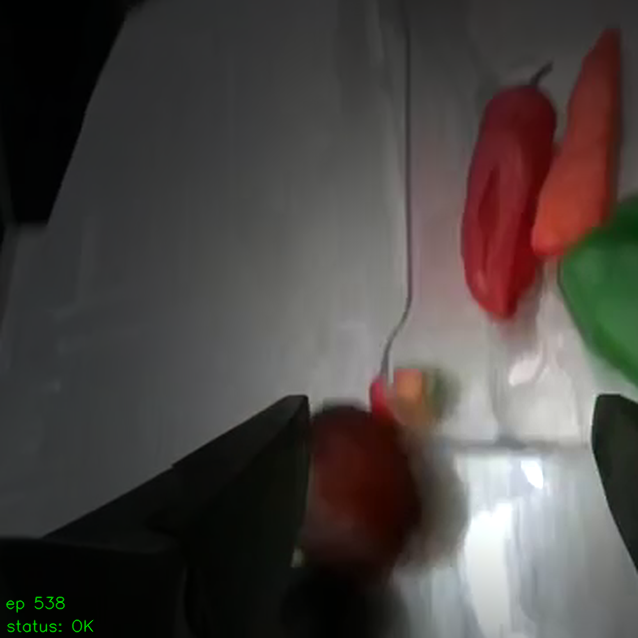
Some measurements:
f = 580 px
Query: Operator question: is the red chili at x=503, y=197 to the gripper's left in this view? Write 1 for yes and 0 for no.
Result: 0
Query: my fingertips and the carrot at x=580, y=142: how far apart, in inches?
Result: roughly 7.7 inches
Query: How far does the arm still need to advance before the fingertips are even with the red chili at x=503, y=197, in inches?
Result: 6.4 inches from the fingertips.
